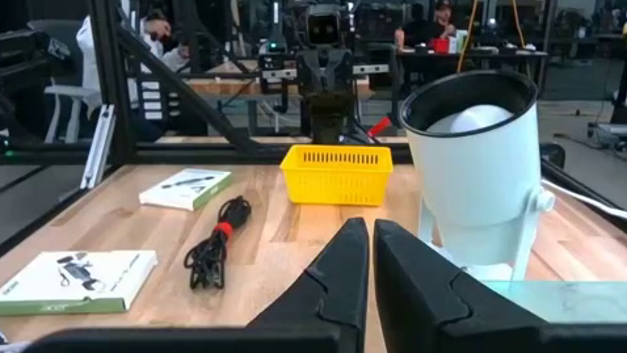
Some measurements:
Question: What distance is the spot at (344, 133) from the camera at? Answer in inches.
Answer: 29.2 in

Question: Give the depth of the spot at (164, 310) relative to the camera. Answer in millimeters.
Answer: 383 mm

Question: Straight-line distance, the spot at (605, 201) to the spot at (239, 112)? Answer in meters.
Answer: 1.512 m

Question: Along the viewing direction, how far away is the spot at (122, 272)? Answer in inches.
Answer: 16.2 in

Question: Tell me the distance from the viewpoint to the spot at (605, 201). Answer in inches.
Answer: 22.0 in

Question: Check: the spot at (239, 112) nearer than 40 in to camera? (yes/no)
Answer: no

